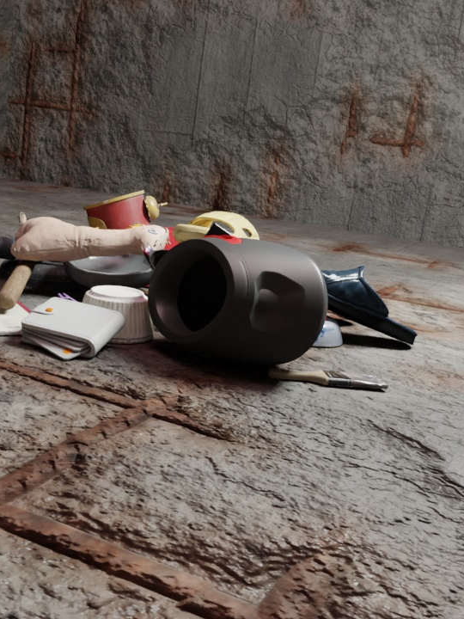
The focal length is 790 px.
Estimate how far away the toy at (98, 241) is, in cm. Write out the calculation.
Edge pixels: (15, 238), (167, 238)
Real size ≈ 25.9 cm
Apparent size = 167 - 15 = 152 px
Depth = focal length · real size / apparent size = 790 · 25.9 / 152 = 134.6 cm
